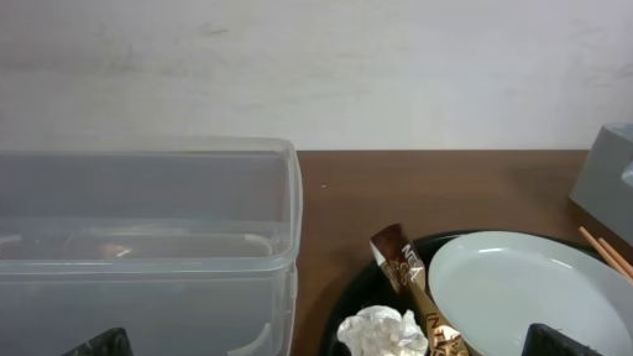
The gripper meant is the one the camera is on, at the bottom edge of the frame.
- Compared with the jaws, is the tissue @ (381, 346) on the left or the right?
(A) left
(B) right
- (B)
- What's the distance between the gripper's fingertips and the tub @ (120, 241)?
(A) 369 millimetres
(B) 248 millimetres
- (A)
- Along the approach axis only, how far from the fingertips to the tissue @ (381, 346)?
(A) 69 millimetres
(B) 135 millimetres
- (B)
